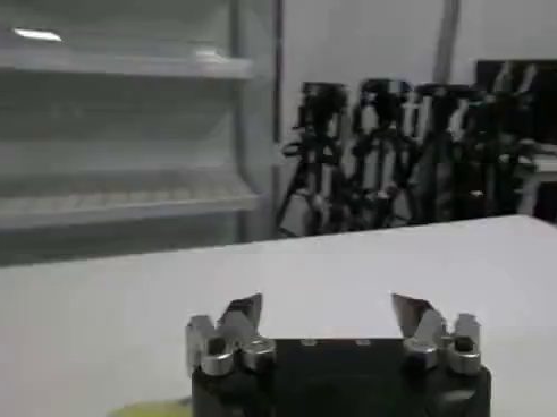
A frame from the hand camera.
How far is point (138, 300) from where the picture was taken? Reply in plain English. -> It's 0.47 meters away.
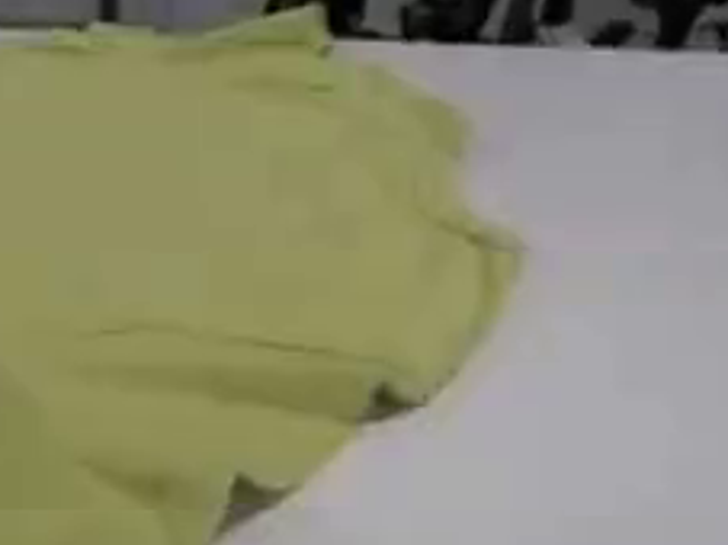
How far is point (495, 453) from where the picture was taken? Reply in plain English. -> It's 0.30 meters away.
